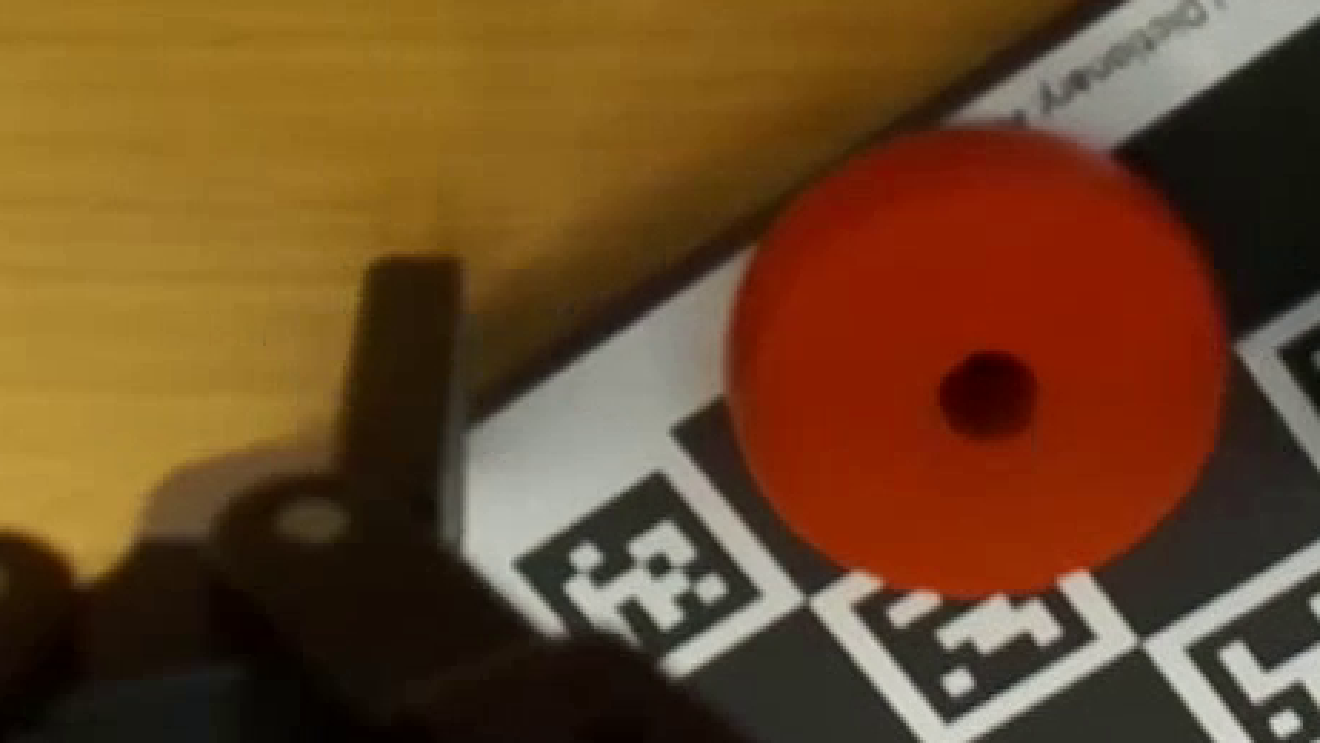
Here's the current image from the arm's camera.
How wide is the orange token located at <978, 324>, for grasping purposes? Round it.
Around 4 centimeters.
